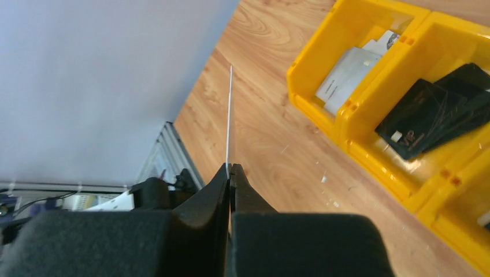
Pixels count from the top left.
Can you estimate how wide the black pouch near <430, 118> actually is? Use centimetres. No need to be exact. Roughly 6 cm
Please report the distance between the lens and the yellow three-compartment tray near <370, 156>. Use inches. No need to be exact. Roughly 12 in
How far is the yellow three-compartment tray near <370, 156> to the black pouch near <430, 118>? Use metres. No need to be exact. Roughly 0.08 m
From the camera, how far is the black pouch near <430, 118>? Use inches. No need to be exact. Roughly 12 in
